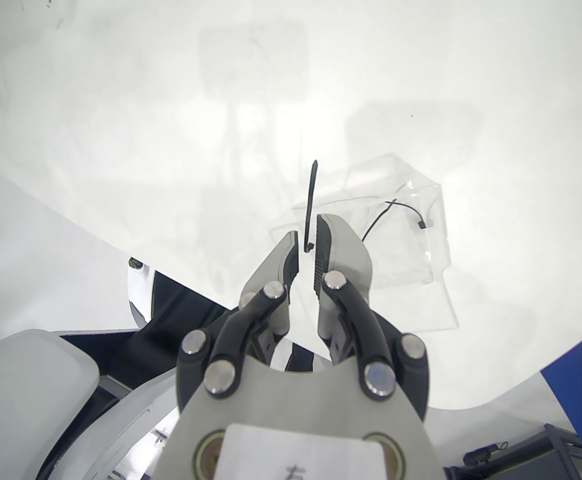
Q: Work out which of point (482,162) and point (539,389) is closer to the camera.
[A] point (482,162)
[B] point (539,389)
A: A
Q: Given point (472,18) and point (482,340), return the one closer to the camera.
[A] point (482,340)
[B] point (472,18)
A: B
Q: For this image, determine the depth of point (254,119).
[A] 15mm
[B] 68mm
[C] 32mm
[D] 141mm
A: D
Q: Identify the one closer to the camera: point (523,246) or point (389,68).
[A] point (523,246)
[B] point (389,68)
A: B
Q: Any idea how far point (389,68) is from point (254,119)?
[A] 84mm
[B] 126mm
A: A
